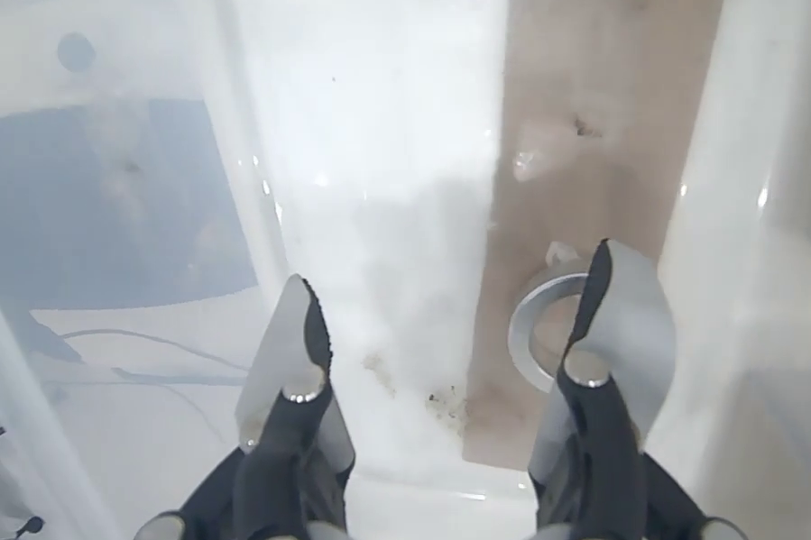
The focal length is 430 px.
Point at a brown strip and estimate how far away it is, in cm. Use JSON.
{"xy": [610, 95], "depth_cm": 12.6}
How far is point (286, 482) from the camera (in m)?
0.07
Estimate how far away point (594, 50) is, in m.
0.12
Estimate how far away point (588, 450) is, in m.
0.07
